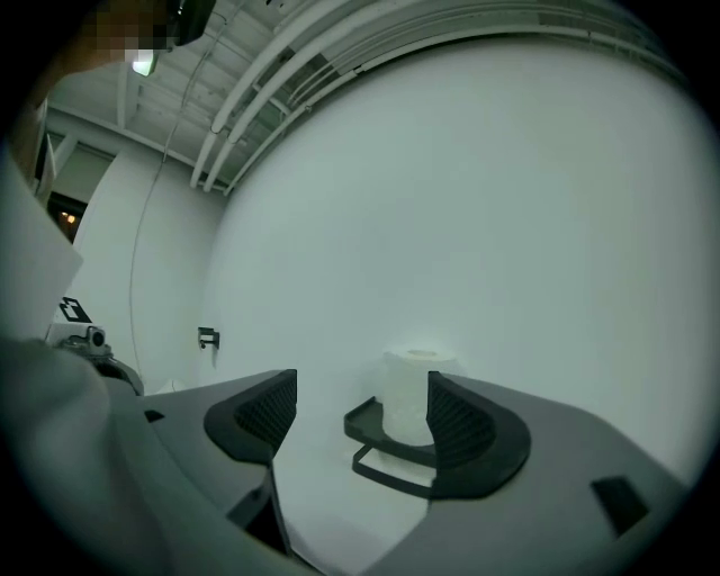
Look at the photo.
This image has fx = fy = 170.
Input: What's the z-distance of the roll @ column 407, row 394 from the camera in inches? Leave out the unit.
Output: 6.7
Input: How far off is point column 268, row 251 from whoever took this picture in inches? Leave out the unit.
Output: 24.5
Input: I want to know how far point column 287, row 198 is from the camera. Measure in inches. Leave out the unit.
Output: 25.9
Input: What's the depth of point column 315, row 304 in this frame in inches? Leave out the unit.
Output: 16.0
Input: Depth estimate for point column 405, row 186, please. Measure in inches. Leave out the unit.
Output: 13.7
